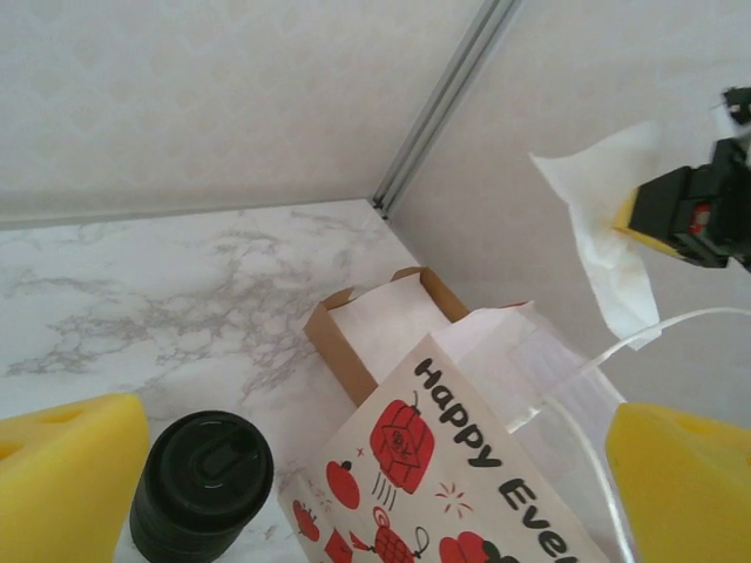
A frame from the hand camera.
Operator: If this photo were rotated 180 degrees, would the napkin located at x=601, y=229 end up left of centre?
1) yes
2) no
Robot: 1)
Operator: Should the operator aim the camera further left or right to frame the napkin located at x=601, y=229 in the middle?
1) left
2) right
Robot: 2)
